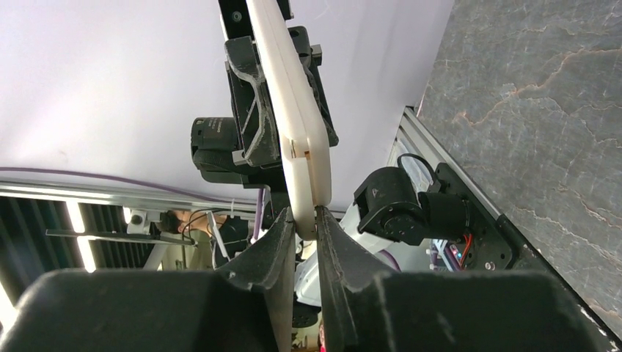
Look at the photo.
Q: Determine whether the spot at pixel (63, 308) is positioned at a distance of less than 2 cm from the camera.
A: No.
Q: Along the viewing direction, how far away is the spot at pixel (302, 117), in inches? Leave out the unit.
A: 4.5
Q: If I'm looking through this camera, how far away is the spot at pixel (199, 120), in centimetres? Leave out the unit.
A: 32.3
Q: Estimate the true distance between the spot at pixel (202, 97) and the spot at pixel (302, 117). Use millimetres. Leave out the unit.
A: 580
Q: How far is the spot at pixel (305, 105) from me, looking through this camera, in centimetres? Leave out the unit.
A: 11.8
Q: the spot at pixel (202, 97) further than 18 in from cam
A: Yes.
